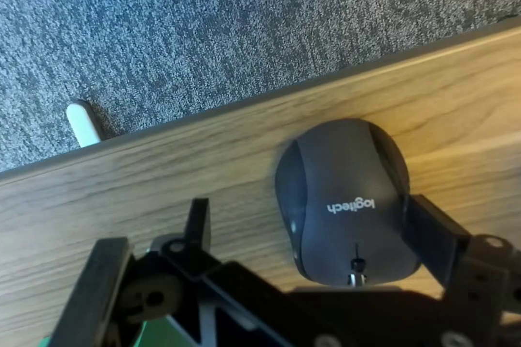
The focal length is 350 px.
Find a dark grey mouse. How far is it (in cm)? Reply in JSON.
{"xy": [345, 187], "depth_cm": 15.9}
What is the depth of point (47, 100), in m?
0.99
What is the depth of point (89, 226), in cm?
22.2
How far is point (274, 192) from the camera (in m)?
0.20
